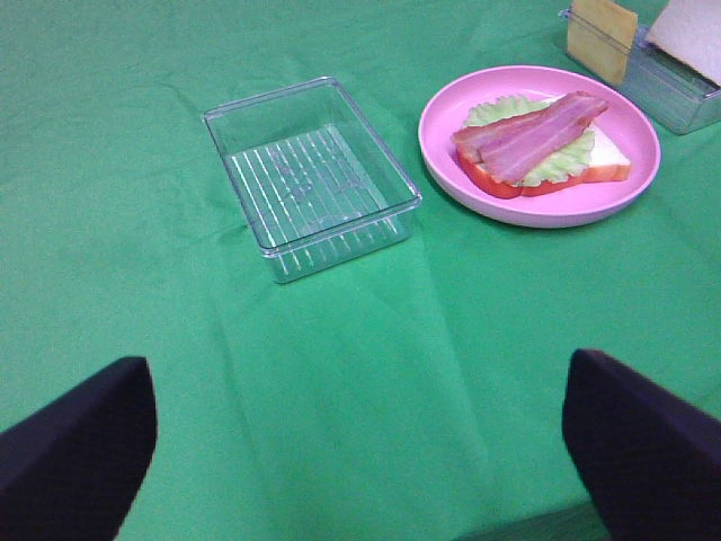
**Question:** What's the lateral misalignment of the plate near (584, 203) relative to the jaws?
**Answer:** right by 199 millimetres

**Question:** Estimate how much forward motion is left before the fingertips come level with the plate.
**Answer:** approximately 356 millimetres

